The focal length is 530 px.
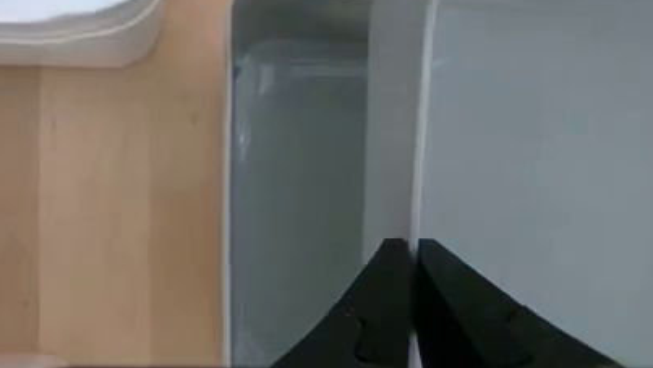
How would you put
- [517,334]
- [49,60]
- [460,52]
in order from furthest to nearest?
[49,60], [460,52], [517,334]

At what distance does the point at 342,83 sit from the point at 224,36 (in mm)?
62

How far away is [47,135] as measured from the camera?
9.27 inches

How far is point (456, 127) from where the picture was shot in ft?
0.539

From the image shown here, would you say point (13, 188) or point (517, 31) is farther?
point (13, 188)

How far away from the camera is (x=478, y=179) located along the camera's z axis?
0.546 feet

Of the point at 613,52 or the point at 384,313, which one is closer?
the point at 384,313

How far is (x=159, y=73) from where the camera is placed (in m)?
0.247

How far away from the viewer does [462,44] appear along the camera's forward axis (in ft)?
0.537

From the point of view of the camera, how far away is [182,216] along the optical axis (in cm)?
24.8

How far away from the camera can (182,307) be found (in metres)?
0.247

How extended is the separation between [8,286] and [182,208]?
0.253ft

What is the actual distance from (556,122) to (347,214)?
0.120 meters

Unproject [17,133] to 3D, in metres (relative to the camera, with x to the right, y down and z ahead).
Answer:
(-0.133, -0.022, 0.233)

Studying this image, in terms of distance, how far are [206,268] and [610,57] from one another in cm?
19.1

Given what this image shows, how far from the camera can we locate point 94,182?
0.240 metres

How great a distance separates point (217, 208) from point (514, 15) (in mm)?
156

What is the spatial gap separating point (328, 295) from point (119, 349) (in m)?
0.097

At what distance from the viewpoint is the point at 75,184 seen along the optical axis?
0.780 feet

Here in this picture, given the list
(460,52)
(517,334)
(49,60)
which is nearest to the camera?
(517,334)

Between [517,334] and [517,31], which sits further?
[517,31]

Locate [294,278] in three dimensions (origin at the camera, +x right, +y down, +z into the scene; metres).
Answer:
(-0.015, 0.045, 0.258)

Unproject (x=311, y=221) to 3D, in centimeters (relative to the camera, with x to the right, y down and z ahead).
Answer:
(-0.7, 1.8, 26.0)
